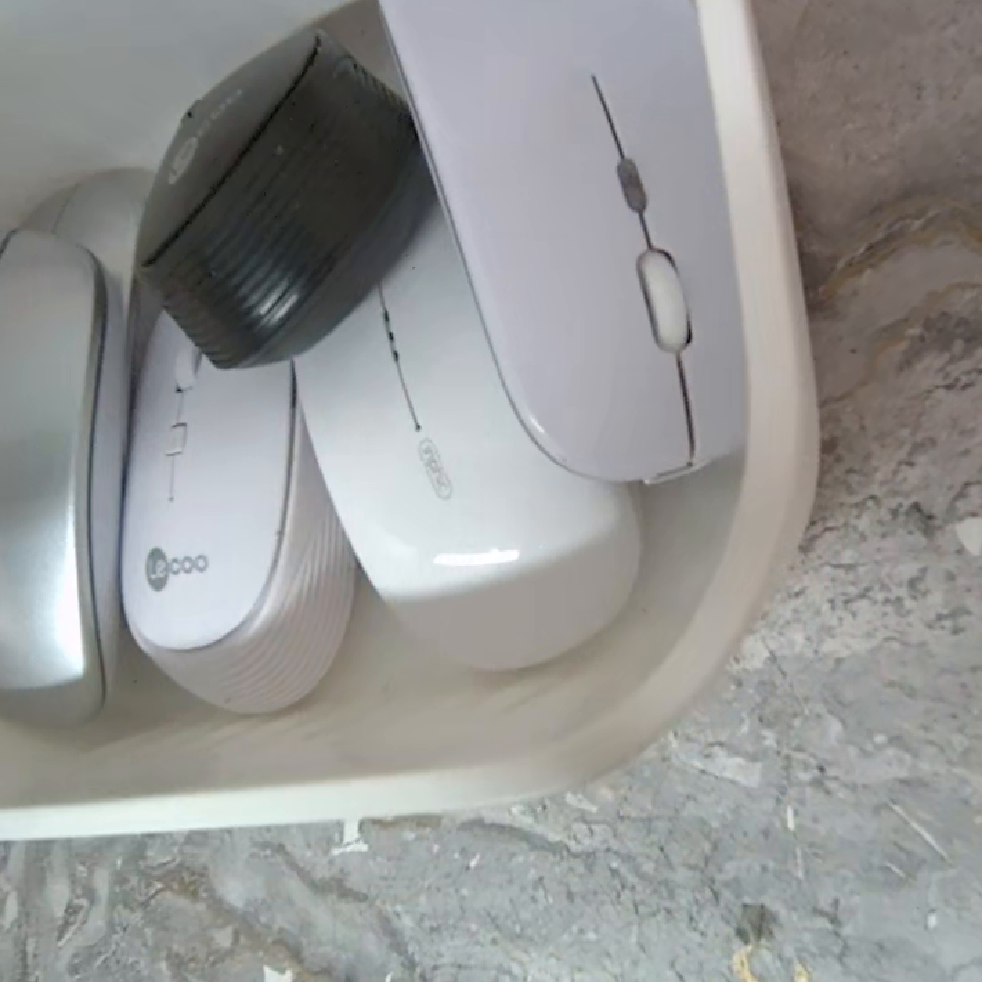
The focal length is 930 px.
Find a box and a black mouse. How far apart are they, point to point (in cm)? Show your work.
Box: at (769, 275), depth ≈ 11.0 cm
Black mouse: at (275, 205), depth ≈ 16.1 cm
Offset in the image plane ≈ 8.0 cm
Depth offset = 16.1 − 11.0 = 5.1 cm
Total distance = √(offset in the image plane² + depth offset²) = √(8.0² + 5.1²) = 9.5 cm
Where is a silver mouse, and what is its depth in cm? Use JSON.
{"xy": [3, 477], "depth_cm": 22.5}
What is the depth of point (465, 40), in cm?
15.8
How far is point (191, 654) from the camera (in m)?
0.20
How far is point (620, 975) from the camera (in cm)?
19.3
